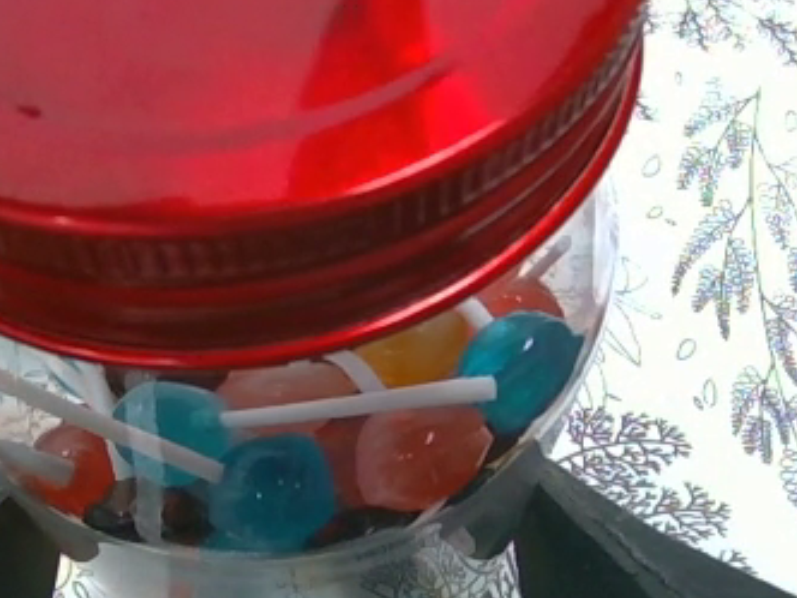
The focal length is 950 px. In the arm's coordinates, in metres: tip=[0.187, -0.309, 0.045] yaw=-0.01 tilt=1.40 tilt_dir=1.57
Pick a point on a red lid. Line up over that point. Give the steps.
Red lid: pixel (205, 68)
Spot straight below the gripper: (286, 473)
Error right in the picture ≈ 0.000 m
Error up in the picture ≈ -0.019 m, after correcting for the viewing angle (in raw pixels, the point is above the landing spot)
Picture right, in the arm's axes = (cos(yaw), sin(yaw)) = (cos(-0.01), sin(-0.01)) = (1.000, -0.010)
Picture up, in the arm's axes = (-sin(yaw), cos(yaw)) = (0.010, 1.000)
Move = error right · picture right + error up · picture up = 0.000 · (1.000, -0.010) + (-0.019) · (0.010, 1.000) = (0.000, -0.019) m
New position = tip + move = (0.187, -0.309) + (0.000, -0.019) = (0.187, -0.328) m
Distance to move = √(0.000² + (-0.019)²) = 0.019 m
Lined up already (within 0.02 m)? 0.019 < 0.02, so yes
